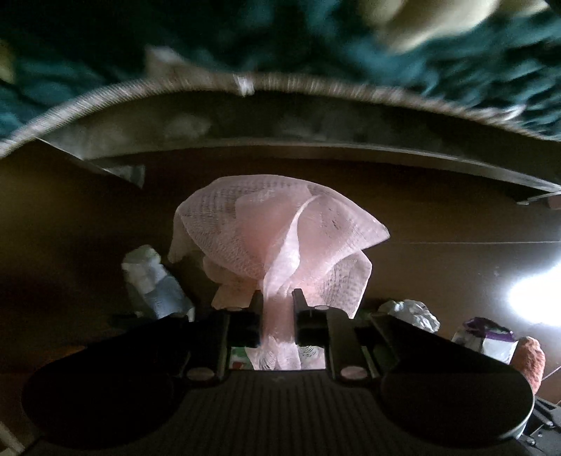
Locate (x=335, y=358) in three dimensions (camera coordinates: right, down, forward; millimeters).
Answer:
(16, 35, 66)

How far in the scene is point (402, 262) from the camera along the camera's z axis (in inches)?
10.56

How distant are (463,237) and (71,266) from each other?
1.697 ft

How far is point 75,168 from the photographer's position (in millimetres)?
278

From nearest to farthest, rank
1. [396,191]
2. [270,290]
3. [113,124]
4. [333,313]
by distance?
[333,313] < [270,290] < [113,124] < [396,191]

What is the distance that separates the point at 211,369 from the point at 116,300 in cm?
28.1

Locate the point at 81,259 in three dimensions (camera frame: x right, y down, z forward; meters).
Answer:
(-0.261, 0.035, 0.272)

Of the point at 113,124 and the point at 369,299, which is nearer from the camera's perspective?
the point at 113,124

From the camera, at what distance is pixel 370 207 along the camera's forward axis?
27.1 centimetres

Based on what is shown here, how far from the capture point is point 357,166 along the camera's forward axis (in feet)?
0.894

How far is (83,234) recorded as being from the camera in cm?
27.4

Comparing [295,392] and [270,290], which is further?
[270,290]

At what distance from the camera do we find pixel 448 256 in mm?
268

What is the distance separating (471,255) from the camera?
26.8cm

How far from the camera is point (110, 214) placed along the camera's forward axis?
0.899 feet

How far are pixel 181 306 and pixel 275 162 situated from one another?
0.178 m

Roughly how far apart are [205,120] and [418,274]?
0.872ft

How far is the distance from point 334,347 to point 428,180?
274 mm

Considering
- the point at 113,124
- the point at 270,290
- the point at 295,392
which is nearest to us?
the point at 295,392

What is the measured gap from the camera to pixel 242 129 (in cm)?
16.7

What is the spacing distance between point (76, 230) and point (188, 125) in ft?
0.808

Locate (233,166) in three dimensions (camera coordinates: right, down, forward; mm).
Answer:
(-49, -72, 274)
